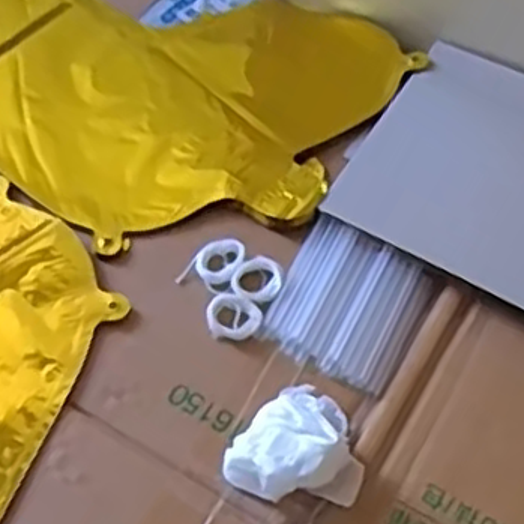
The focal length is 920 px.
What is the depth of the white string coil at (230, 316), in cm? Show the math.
Edges: (205, 316), (263, 316)
True size ≈ 3.0 cm
Apparent size = 263 - 205 = 58 px
Distance from the camera = focal length · true size / apparent size = 920 · 3.0 / 58 = 47.6 cm
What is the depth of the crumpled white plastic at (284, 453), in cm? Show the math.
Edges: (221, 468), (363, 468)
True size ≈ 6.7 cm
Apparent size = 363 - 221 = 142 px
Distance from the camera = focal length · true size / apparent size = 920 · 6.7 / 142 = 43.4 cm
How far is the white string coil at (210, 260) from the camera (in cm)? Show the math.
Edges: (175, 281), (245, 247)
True size ≈ 4.2 cm
Apparent size = √((245 - 175)² + (281 - 247)²) = 78 px
Distance from the camera = focal length · true size / apparent size = 920 · 4.2 / 78 = 49.5 cm
